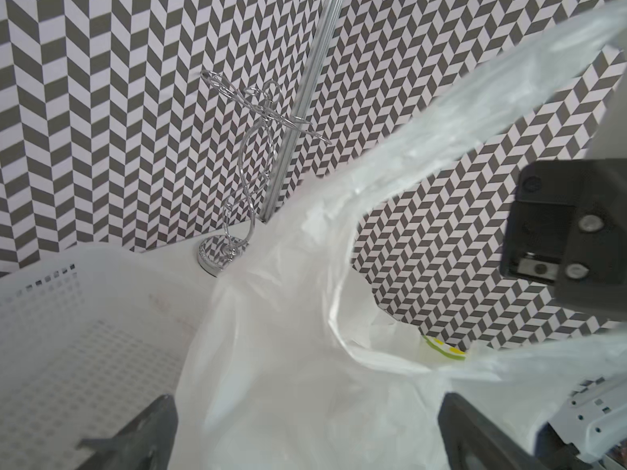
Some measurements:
Prompt: Approach-axis distance from fingertips to the white perforated basket at 12,342, please. Tell me briefly.
Response: Roughly 177 millimetres ahead of the tips.

Prompt: To grab the white perforated basket at 12,342, do I steer left or right? Tell me briefly.
Response: Left, no doubt.

